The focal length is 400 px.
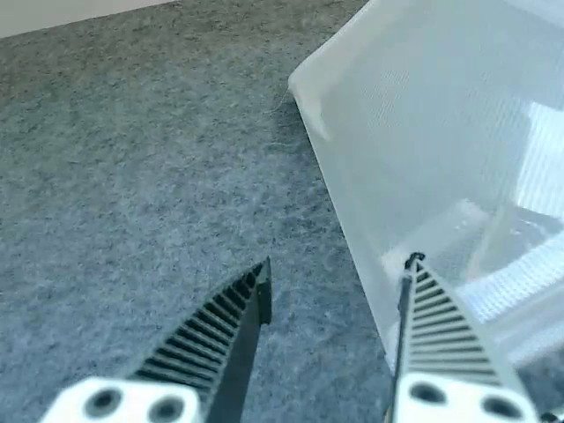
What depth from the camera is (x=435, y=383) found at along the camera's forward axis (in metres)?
0.074

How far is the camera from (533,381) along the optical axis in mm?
169

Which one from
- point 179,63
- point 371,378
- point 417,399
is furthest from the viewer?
point 179,63

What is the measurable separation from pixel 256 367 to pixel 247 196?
0.104 meters

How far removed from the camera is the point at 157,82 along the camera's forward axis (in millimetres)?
335

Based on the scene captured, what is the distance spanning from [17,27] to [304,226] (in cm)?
37.2

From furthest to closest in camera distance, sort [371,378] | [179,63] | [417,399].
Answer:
[179,63] → [371,378] → [417,399]

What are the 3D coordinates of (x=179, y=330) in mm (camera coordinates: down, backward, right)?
(30, -95, -26)

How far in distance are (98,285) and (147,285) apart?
0.091ft

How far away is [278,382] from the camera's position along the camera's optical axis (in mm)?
180

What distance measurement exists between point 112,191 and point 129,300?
0.083m

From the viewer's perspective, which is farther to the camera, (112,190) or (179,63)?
(179,63)

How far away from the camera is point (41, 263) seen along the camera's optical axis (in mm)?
231

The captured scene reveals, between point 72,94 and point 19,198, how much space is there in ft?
0.367

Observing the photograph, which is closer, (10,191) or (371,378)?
(371,378)

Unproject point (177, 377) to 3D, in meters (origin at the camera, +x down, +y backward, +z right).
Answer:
(0.036, -0.083, -0.023)

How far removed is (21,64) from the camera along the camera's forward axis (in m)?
0.370

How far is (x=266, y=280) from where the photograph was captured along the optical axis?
4.82 inches

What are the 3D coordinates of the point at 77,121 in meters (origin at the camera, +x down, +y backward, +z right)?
(-0.065, -0.310, -0.163)

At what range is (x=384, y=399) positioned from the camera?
172 millimetres

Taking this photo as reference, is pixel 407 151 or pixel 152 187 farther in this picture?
pixel 152 187

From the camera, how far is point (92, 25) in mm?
401

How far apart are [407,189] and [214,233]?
0.365ft
